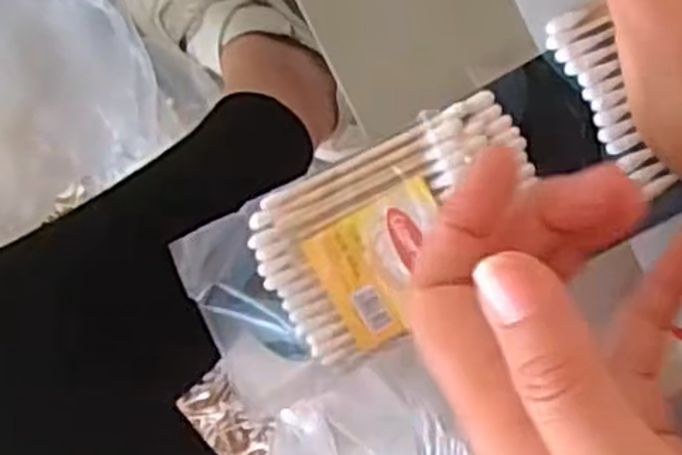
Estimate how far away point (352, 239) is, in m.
0.268
